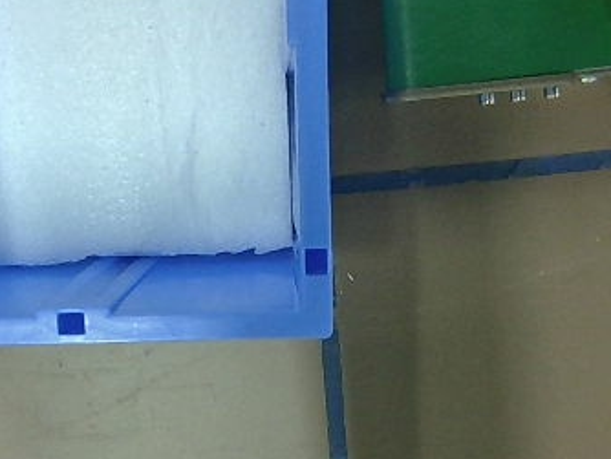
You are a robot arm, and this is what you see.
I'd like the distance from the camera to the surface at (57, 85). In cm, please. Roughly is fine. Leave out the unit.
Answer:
41
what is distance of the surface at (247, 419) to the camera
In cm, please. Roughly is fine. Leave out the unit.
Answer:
47
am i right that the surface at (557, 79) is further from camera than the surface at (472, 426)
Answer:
No.
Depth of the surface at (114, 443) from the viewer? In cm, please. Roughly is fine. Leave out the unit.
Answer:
47
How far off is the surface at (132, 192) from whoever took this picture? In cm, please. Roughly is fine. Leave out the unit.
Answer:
42
